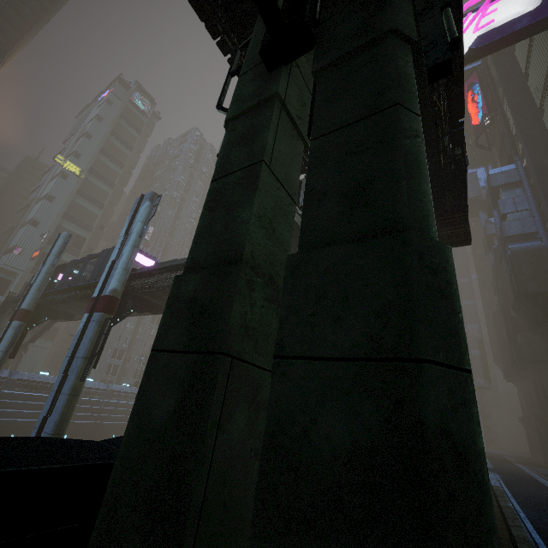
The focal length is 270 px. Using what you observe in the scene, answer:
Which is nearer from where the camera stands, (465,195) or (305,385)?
(305,385)

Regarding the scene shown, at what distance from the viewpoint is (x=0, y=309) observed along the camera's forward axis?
101ft

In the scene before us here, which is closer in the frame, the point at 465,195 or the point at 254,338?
the point at 254,338

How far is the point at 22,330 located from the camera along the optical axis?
76.9 feet

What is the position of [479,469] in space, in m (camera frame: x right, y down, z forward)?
(0.78, 0.74, 1.04)

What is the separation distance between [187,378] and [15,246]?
6617 cm

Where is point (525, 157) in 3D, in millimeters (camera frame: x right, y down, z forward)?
(31729, -14756, 34594)

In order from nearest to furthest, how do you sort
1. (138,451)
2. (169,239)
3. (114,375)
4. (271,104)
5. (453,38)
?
1. (138,451)
2. (453,38)
3. (271,104)
4. (114,375)
5. (169,239)

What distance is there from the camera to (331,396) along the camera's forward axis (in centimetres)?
127

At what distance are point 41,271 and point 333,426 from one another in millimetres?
32776

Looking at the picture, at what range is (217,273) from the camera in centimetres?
210

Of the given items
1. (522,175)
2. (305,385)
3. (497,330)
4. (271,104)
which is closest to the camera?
(305,385)

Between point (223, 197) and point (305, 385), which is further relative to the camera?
point (223, 197)

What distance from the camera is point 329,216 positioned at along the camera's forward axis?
1819 mm

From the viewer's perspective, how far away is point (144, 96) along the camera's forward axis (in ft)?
238

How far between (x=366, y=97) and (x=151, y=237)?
72.2 m

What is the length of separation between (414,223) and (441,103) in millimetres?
9344

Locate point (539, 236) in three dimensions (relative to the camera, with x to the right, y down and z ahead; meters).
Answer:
(30.92, -4.35, 31.97)

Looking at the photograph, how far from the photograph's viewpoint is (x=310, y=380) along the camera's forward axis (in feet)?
4.45

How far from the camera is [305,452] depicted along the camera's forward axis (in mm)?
1228

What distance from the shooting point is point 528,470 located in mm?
28984

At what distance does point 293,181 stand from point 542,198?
4182cm

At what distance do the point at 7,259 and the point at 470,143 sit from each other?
90677mm
